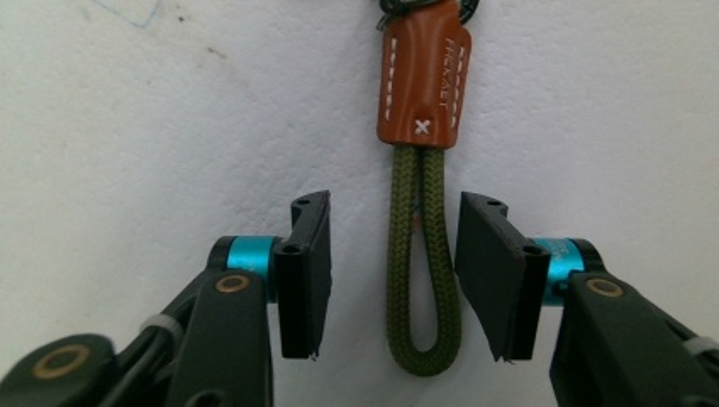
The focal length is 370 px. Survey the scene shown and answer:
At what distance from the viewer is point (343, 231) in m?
0.113

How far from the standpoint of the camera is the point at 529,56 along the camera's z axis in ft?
0.353

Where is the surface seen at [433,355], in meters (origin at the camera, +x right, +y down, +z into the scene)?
(0.023, 0.047, 0.113)

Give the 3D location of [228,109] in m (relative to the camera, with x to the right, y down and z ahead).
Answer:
(-0.040, -0.029, 0.113)

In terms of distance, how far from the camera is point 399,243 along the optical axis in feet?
0.354

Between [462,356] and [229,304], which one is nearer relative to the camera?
[229,304]

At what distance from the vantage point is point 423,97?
0.097 m

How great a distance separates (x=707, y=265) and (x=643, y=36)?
0.071 meters

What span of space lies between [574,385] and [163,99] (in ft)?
0.417

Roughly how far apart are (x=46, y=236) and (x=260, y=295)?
0.099 m

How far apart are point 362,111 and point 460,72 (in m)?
0.030

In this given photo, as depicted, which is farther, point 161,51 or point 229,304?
point 161,51

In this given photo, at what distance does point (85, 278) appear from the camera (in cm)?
11.8

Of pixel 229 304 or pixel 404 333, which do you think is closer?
pixel 229 304

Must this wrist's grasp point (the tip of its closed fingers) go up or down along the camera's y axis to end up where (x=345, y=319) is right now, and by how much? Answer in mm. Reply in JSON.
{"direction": "down", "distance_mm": 31}

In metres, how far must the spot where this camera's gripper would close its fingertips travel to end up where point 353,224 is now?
0.012

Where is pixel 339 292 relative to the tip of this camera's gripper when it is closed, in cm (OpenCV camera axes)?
(-1.6, 2.2, 0.3)

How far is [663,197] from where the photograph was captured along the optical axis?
108mm

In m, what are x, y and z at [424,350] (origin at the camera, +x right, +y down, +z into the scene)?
(0.022, 0.048, 0.118)

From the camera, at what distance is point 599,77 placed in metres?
0.107

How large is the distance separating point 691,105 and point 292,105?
0.384ft

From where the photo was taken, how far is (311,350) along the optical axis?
0.073m

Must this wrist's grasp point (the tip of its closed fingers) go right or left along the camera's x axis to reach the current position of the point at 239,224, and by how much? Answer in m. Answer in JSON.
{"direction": "left", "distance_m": 0.047}

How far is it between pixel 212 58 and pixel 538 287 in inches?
4.24

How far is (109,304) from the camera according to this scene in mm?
118
